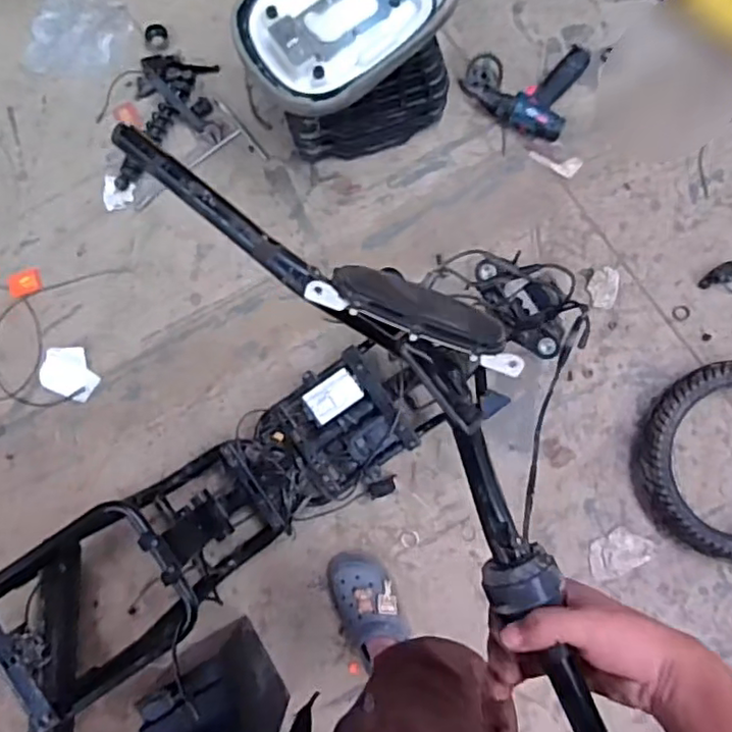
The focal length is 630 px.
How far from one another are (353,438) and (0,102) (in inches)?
42.51

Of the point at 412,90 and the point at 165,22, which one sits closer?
the point at 412,90

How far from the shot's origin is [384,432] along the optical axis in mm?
1217

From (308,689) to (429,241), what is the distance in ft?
3.010

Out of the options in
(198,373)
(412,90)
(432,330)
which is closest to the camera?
(432,330)

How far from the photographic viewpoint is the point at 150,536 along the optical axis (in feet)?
2.775

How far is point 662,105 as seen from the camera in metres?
1.344

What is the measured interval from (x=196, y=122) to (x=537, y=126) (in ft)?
2.338

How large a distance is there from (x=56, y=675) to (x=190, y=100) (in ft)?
3.671

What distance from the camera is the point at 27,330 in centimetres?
129.5

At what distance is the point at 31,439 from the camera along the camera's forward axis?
1.273 m

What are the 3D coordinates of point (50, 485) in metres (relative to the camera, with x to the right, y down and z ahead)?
(-0.665, 0.252, 1.283)

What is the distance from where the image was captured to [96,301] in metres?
1.307

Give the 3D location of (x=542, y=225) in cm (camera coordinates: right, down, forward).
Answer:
(35.8, -28.6, 131.2)

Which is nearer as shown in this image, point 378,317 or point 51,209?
point 378,317

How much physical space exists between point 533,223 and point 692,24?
1.745ft

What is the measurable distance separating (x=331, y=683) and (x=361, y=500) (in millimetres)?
352

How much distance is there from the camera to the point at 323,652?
3.990ft

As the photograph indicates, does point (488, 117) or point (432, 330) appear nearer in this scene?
point (432, 330)

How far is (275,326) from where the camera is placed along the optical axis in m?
1.299

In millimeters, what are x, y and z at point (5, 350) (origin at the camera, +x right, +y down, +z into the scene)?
(-767, -34, 1292)

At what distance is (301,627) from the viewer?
4.032 ft

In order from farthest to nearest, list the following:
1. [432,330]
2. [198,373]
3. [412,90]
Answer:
[198,373] > [412,90] > [432,330]
